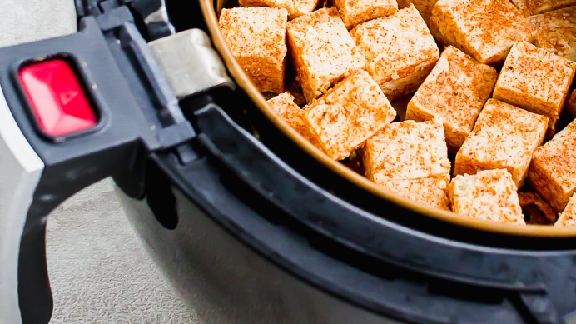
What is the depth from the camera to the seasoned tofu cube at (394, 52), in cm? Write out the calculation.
Opposite edges: (381, 17), (414, 91)
Physical size parallel to the image plane ≈ 2.5 cm
Apparent size = sqrt((414 - 381)^2 + (91 - 17)^2) = 81 px
Focal length ≈ 1600 px
Distance from the camera = focal length * physical size / apparent size = 1600 * 2.5 / 81 = 49.4 cm
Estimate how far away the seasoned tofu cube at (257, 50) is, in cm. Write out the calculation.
Opposite edges: (261, 6), (261, 92)
Physical size parallel to the image plane ≈ 2.6 cm
Apparent size = 92 - 6 = 86 px
Distance from the camera = focal length * physical size / apparent size = 1600 * 2.6 / 86 = 48.4 cm
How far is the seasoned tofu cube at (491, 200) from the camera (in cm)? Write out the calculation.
Opposite edges: (448, 195), (517, 195)
Physical size parallel to the image plane ≈ 2.0 cm
Apparent size = 517 - 448 = 69 px
Distance from the camera = focal length * physical size / apparent size = 1600 * 2.0 / 69 = 46.4 cm
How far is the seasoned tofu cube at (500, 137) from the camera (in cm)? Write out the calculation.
Opposite edges: (493, 98), (467, 174)
Physical size parallel to the image plane ≈ 2.4 cm
Apparent size = sqrt((493 - 467)^2 + (174 - 98)^2) = 80 px
Distance from the camera = focal length * physical size / apparent size = 1600 * 2.4 / 80 = 48.0 cm
